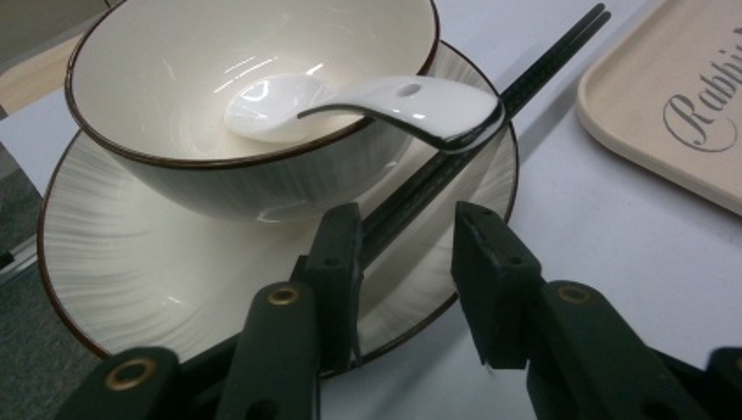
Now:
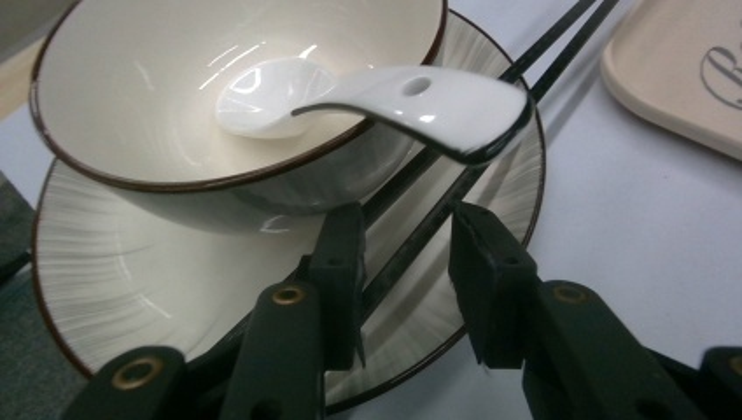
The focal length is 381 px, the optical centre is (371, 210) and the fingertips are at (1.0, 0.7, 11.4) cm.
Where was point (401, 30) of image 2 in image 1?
[399, 49]
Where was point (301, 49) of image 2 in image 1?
[309, 67]
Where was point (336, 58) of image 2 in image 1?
[339, 75]
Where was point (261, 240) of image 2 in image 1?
[257, 229]
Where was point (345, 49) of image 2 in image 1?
[347, 68]
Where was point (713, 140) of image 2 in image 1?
[672, 174]
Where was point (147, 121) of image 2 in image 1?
[162, 114]
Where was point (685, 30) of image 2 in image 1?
[651, 78]
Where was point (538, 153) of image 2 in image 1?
[511, 168]
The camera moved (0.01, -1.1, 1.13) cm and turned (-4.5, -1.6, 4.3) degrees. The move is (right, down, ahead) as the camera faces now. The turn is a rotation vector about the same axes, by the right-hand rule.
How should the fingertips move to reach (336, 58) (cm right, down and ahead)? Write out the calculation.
In image 1: (339, 75)
Lens distortion: small
Corrected for the turn = (339, 75) rotated by (4.5, 1.6, -4.3) degrees = (337, 43)
Shift in y = 43 - 58 = -15 px
Pixels from centre = 43 - 210 = -167 px
Depth = (focal length · move down - pixels from centre · move ahead) / shift = (381 · (-1.1) - (-167) · 1.13) / (-15) = (-419.1 - (-188.71)) / (-15) = -230.39 / (-15) = 15.4 cm
Right of the camera = (x - centre x) · depth / focal length = (336 - 371) · 15.4 / 381 = -1.4 cm
Down from the camera = (y - centre y) · depth / focal length = (58 - 210) · 15.4 / 381 = -6.1 cm
From the fingertips = (right, down, depth) - fingertips = (-1.4, -6.1, 15.4) - (1.0, 0.7, 11.4) = (-2.4, -6.8, 4.0) cm
Between the fingers? no
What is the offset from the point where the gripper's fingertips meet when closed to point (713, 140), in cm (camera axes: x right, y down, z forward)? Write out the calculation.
In image 1: (672, 174)
Lens distortion: small
Corrected for the turn = (672, 174) rotated by (4.5, 1.6, -4.3) degrees = (689, 119)
Shift in x = 689 - 713 = -24 px
Pixels from centre = 689 - 371 = 318 px
Depth = (focal length · move right - pixels from centre · move ahead) / shift = (381 · 0.01 - 318 · 1.13) / (-24) = (3.81 - 359.34) / (-24) = -355.53 / (-24) = 14.8 cm
Right of the camera = (x - centre x) · depth / focal length = (713 - 371) · 14.8 / 381 = 13.3 cm
Down from the camera = (y - centre y) · depth / focal length = (140 - 210) · 14.8 / 381 = -2.7 cm
From the fingertips = (right, down, depth) - fingertips = (13.3, -2.7, 14.8) - (1.0, 0.7, 11.4) = (12.3, -3.4, 3.4) cm
Between the fingers? no
